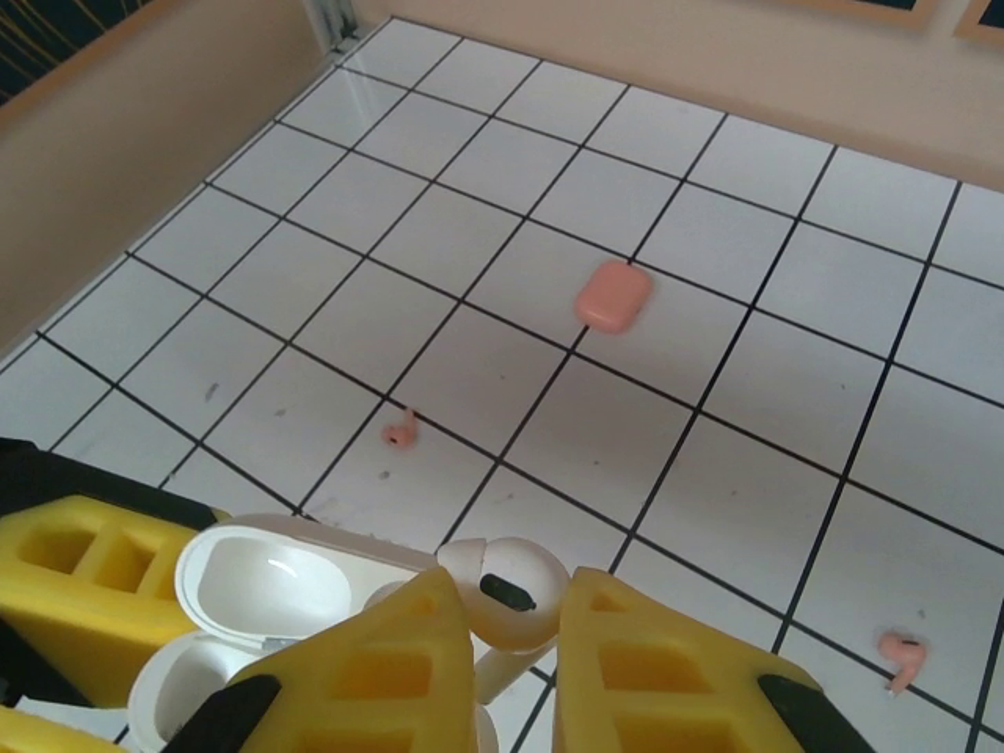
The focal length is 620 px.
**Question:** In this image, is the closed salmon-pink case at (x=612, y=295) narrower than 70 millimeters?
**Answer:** Yes.

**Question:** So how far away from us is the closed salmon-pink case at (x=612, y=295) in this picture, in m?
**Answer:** About 0.461 meters.

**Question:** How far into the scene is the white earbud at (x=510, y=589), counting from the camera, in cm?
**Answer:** That's 8.9 centimeters.

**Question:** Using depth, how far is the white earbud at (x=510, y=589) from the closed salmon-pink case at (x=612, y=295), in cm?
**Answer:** 39.2 centimeters or so.

